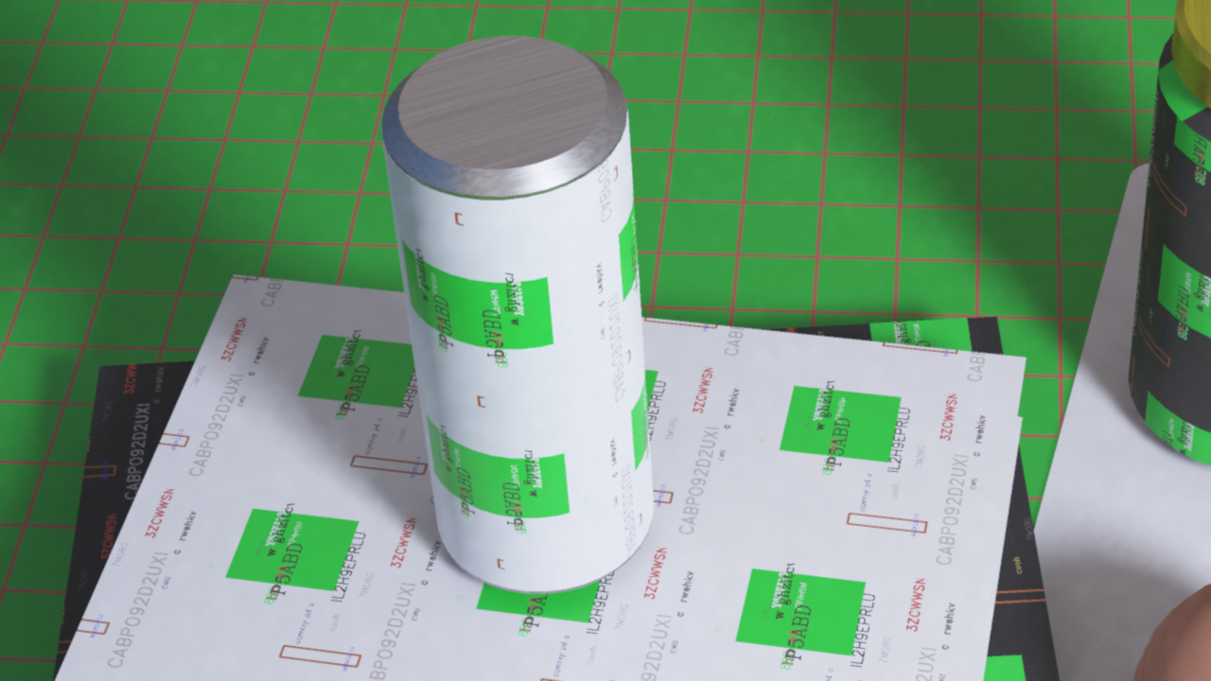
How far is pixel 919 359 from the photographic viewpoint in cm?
74.7

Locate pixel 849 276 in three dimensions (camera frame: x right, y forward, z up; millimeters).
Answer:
(70, 837, 18)

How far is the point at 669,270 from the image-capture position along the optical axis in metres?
0.84

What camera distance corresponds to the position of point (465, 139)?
2.008ft

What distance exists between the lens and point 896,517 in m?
0.71

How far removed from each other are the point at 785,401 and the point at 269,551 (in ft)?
0.45

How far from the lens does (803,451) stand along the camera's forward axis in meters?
0.73

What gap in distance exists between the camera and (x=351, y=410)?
2.446 feet

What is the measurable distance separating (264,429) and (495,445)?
105 mm

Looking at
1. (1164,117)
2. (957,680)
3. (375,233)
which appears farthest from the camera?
(375,233)

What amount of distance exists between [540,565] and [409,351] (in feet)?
0.32

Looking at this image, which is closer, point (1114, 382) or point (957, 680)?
point (957, 680)

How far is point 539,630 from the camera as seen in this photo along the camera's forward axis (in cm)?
68.9

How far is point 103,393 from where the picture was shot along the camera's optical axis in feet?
2.58

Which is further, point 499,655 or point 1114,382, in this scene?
point 1114,382

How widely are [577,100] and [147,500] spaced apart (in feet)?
0.58

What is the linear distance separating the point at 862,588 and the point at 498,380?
11.1cm

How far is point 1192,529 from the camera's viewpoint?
2.490 ft

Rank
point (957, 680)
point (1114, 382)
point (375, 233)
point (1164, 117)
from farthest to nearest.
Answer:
point (375, 233) > point (1114, 382) > point (1164, 117) > point (957, 680)

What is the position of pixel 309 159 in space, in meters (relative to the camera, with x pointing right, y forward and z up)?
(-0.091, 0.888, 0.056)

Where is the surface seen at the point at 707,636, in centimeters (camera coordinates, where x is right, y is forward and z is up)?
(2.4, 68.5, -7.0)

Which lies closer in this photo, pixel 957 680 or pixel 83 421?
pixel 957 680
